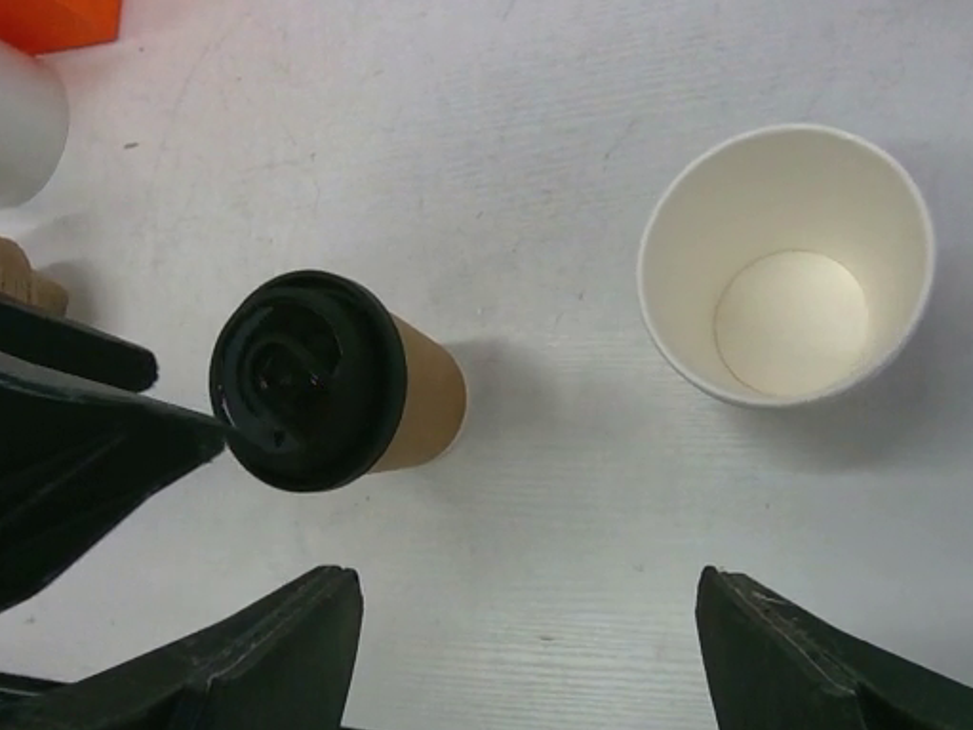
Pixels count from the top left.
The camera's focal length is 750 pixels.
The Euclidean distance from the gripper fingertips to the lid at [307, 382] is 16.3 centimetres.
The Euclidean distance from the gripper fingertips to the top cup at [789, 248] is 21.4 centimetres.
